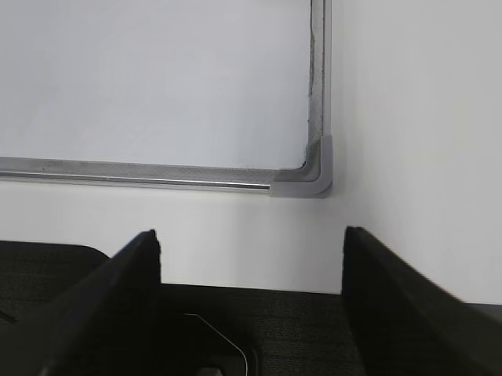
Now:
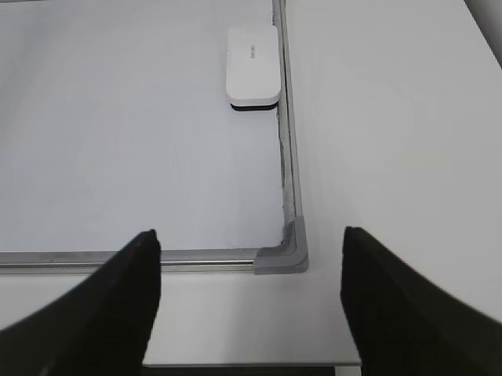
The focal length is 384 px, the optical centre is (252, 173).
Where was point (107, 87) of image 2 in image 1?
out of view
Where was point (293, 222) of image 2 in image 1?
[319, 142]
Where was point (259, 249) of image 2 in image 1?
[277, 171]
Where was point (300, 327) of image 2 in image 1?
[317, 259]
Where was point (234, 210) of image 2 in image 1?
[250, 121]
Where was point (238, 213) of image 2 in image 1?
[254, 125]
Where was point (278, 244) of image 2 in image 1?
[300, 167]
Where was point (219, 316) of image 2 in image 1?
[230, 241]
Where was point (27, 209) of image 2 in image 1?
[10, 104]
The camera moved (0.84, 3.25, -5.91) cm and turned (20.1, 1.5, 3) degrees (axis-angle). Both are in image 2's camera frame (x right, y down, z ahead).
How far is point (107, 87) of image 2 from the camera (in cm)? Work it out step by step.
Same point in image 1: out of view, so can't triangulate
Depth by eye: about 47.1 cm
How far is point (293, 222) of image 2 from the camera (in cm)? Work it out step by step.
Same point in image 1: (319, 142)
Lens distortion: small
With the camera's turn undone = (319, 142) rotated by (-20.1, -1.5, -3) degrees = (312, 276)
Disparity in y = 276 - 222 = 54 px
Pixels from centre = 276 - 173 = 103 px
Depth = (focal length * move down - pixels from centre * move ahead) / disparity = (384 * 3.25 - 103 * (-5.91)) / 54 = (1248 - (-608.73)) / 54 = 1856.73 / 54 = 34.4 cm
